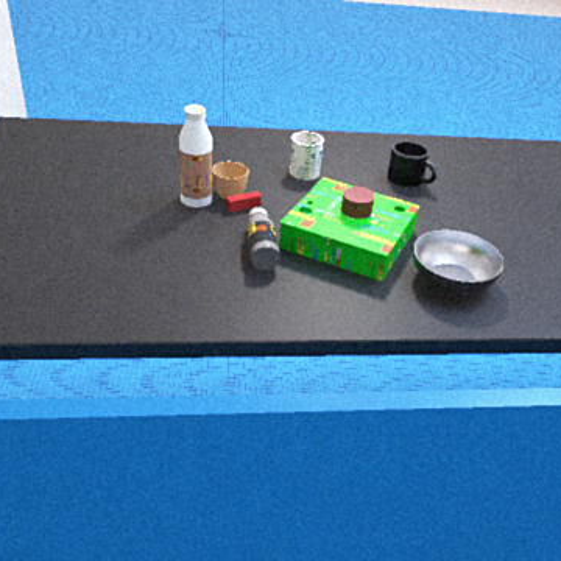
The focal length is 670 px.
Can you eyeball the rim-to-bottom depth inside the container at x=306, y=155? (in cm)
About 6.7 centimeters.
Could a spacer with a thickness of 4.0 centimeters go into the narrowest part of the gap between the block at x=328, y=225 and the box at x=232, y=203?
Yes.
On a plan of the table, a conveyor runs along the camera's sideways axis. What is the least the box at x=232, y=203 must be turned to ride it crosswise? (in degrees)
About 60°.
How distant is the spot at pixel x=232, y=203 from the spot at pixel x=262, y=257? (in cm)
About 16.9 centimeters.
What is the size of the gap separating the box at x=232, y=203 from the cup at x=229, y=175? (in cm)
About 1.3 centimeters.
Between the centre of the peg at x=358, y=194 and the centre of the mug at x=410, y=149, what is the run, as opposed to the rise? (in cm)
About 24.2 centimeters.
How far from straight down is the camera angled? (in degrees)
About 53°.
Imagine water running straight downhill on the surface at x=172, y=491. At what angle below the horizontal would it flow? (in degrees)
About 90°.
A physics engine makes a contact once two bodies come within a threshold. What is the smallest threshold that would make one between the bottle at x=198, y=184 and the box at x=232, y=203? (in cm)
About 3.1 centimeters.
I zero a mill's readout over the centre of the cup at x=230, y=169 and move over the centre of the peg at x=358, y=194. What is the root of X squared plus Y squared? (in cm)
About 23.4 centimeters.
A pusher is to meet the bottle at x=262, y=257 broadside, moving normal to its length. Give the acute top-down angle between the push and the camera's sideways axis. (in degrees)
About 10°.
